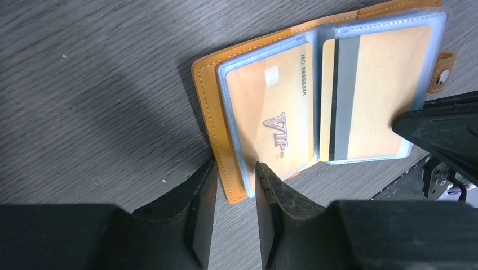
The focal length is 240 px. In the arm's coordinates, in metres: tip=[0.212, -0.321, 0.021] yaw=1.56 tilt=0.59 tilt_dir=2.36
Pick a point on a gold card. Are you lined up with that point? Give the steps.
Gold card: pixel (271, 84)
Spot straight below the gripper: (233, 165)
Gap right in the image ≈ 0.020 m
Gap up in the image ≈ 0.049 m
Image right, in the arm's axes = (cos(yaw), sin(yaw)) = (cos(1.56), sin(1.56)) = (0.011, 1.000)
Image up, in the arm's axes = (-sin(yaw), cos(yaw)) = (-1.000, 0.011)
Move = gap right · image right + gap up · image up = 0.020 · (0.011, 1.000) + 0.049 · (-1.000, 0.011) = (-0.049, 0.021) m
Goal = tip + move = (0.212, -0.321) + (-0.049, 0.021) = (0.163, -0.300) m
Distance to move = √((-0.049)² + 0.021²) = 0.053 m
Lined up (within 0.02 m)? 0.053 ≥ 0.02, so no
